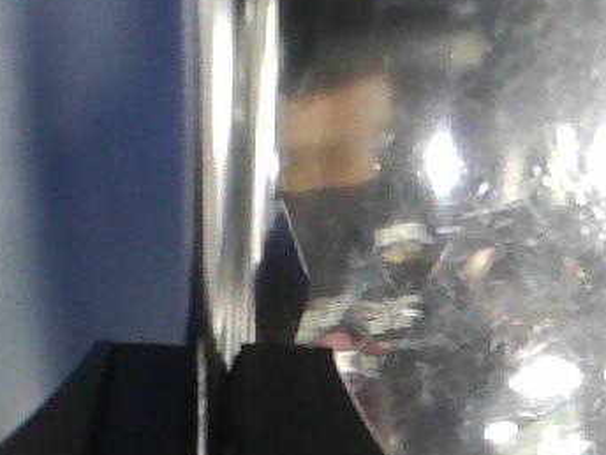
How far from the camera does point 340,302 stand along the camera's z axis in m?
0.180

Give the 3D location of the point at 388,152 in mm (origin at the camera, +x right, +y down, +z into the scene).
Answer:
(17, -15, 174)

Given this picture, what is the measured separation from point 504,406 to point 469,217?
0.043 meters

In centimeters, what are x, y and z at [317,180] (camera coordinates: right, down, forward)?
(0.3, -0.9, 17.4)

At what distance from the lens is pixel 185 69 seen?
0.202m

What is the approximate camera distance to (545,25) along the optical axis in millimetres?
177

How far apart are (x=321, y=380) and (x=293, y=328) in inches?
2.95

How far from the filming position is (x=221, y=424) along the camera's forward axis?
0.099m

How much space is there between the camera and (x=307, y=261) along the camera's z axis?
177 mm

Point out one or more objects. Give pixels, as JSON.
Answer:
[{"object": "mirror-like tray", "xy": [529, 186]}]

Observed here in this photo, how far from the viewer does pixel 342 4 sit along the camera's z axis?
168 millimetres

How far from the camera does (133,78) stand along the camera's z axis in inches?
8.08

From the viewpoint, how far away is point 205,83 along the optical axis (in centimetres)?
18.3

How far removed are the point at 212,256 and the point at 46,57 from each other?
71mm

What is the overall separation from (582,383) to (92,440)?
137 mm
